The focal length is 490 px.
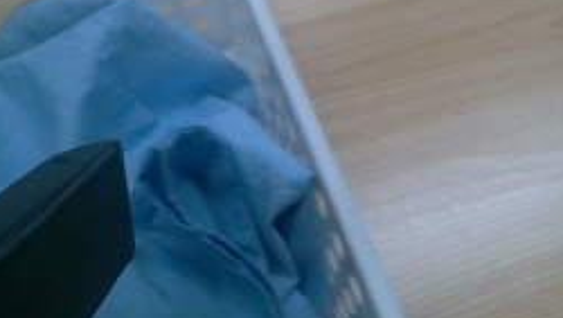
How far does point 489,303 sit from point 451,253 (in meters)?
0.02

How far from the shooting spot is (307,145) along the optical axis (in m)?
0.15

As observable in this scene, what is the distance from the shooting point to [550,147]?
220 mm

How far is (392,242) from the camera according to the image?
0.682 ft

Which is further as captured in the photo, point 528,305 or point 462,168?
point 462,168

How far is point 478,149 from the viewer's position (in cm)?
22.3

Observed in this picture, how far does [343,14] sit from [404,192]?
0.11m

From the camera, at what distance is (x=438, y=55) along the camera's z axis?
0.25m

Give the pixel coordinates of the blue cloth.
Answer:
[194,289]

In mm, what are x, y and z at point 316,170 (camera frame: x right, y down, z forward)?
(11, 3, 146)

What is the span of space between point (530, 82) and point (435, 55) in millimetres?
49

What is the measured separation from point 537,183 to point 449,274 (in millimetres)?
60

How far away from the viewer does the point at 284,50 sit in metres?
0.16

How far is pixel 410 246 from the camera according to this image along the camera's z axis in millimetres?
206

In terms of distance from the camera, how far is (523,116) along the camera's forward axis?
0.23 m

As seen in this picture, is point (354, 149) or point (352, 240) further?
point (354, 149)

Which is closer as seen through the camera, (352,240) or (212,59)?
(352,240)

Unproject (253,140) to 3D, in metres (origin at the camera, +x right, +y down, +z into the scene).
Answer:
(-0.009, -0.006, 0.160)
